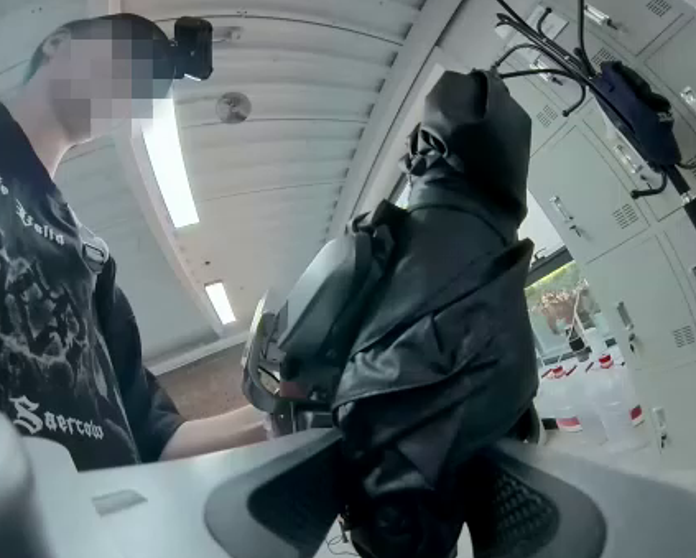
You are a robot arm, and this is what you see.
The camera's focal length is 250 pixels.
Prompt: Work out how far the umbrella at x=436, y=325 is from the camera's viewpoint.
Response: About 7.4 centimetres.

Prompt: what's the real distance the umbrella at x=436, y=325 to the spot at pixel x=491, y=346
Response: About 2.0 centimetres.

Prompt: How far away from the viewer does the spot at pixel x=542, y=127 sit?
Response: About 65.8 centimetres.

